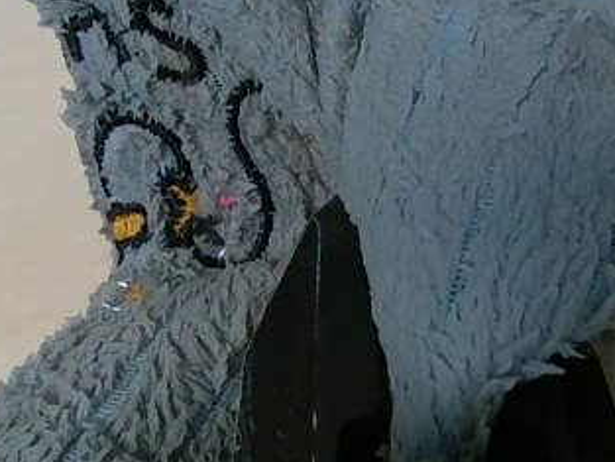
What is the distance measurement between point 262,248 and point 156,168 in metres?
0.021

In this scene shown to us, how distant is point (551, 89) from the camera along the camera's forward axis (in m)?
0.079

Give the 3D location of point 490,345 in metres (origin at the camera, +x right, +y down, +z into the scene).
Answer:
(0.019, 0.012, 0.079)

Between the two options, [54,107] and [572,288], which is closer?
[572,288]

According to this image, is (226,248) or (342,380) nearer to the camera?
(342,380)

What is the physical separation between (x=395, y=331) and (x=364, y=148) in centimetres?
2.3

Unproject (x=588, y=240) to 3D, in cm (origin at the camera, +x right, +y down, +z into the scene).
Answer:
(2.8, 0.1, 7.7)

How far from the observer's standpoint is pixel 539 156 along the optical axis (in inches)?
3.08

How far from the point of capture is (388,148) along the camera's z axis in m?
0.090

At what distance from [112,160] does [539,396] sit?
0.246 feet

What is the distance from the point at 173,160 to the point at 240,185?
0.45 inches

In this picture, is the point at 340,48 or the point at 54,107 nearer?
the point at 340,48

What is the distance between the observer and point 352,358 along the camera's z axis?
86mm

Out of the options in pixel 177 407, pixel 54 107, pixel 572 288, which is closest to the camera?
pixel 572 288

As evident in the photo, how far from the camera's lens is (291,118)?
115 mm

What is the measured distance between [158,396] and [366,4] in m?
0.059

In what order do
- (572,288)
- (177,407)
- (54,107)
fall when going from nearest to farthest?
(572,288) → (177,407) → (54,107)

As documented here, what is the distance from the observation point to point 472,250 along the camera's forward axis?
0.264ft

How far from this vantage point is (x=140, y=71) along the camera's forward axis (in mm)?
120

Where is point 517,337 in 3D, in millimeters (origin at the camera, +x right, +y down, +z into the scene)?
(21, 11, 79)

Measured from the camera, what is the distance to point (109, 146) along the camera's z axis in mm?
123

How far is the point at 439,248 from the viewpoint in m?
0.083
